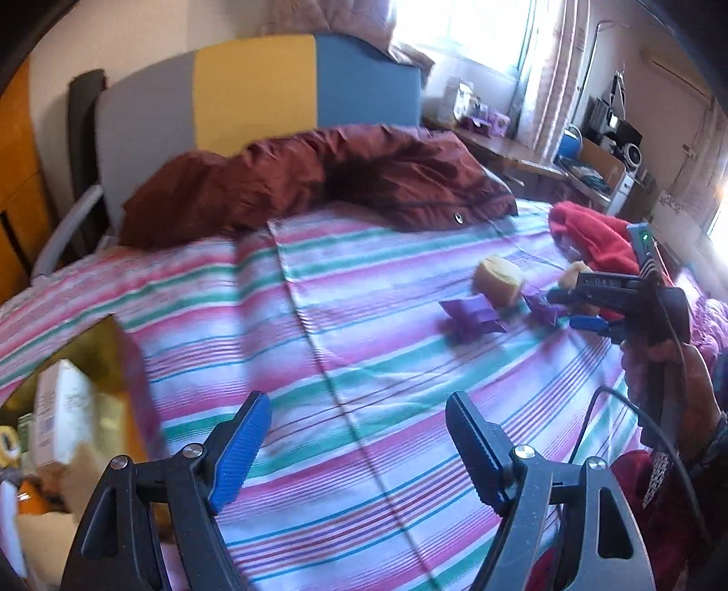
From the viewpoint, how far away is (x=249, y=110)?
60.2 centimetres

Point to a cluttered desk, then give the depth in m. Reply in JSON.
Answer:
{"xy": [523, 155], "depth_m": 0.860}

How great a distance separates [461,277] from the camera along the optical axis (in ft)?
1.07

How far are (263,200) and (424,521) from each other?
35.3 centimetres

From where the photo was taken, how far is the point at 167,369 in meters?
0.20

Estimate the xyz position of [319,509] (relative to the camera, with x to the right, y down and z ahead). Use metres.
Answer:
(-0.026, 0.128, 0.154)

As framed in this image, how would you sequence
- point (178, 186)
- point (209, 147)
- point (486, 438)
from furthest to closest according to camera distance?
point (209, 147) > point (178, 186) > point (486, 438)

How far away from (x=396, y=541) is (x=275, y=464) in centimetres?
10.1

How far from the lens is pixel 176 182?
0.26 metres

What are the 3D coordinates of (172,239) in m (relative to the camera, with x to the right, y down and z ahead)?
(-0.237, -0.100, 0.290)

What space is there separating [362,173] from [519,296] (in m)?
0.28

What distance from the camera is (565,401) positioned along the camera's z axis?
224 mm

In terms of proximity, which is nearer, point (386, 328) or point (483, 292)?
point (386, 328)

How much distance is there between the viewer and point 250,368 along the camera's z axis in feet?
0.73

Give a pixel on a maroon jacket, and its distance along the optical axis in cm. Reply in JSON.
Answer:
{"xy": [319, 177], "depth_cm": 33.8}

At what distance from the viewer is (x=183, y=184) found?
0.852ft

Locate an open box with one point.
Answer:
(105, 364)

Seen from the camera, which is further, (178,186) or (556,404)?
(178,186)

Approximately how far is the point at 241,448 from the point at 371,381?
0.488ft

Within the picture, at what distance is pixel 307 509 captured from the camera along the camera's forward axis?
153 millimetres
